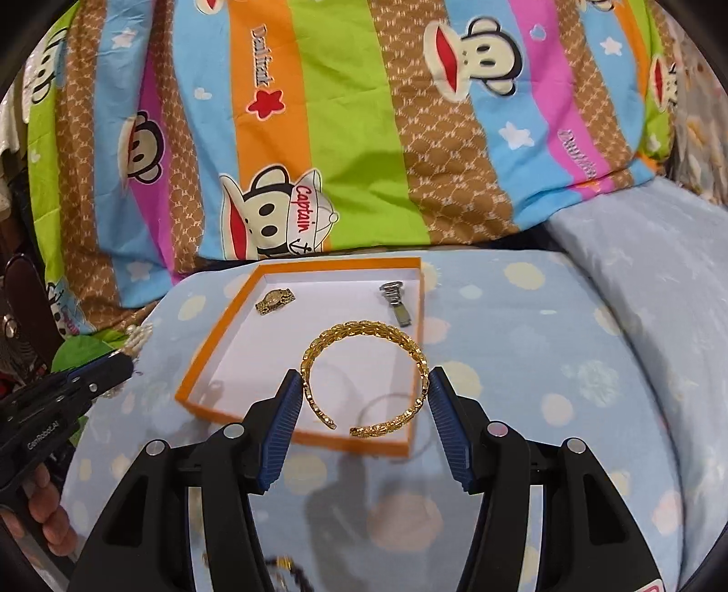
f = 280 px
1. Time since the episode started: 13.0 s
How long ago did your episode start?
13.0 s
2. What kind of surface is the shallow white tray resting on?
Light blue spotted fabric
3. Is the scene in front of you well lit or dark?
Well lit
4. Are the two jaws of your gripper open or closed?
Open
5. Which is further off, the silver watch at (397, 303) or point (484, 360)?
The silver watch at (397, 303).
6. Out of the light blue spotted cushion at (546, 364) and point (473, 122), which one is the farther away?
Point (473, 122).
